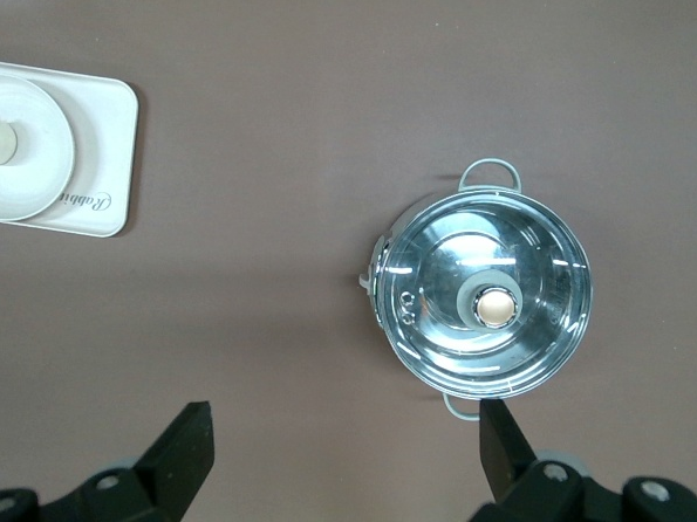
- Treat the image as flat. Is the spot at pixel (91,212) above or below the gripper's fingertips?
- Above
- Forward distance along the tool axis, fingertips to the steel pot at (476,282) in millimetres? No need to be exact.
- 314 millimetres
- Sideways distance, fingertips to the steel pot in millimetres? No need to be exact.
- Right 119 millimetres
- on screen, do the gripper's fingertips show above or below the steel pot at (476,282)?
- Below
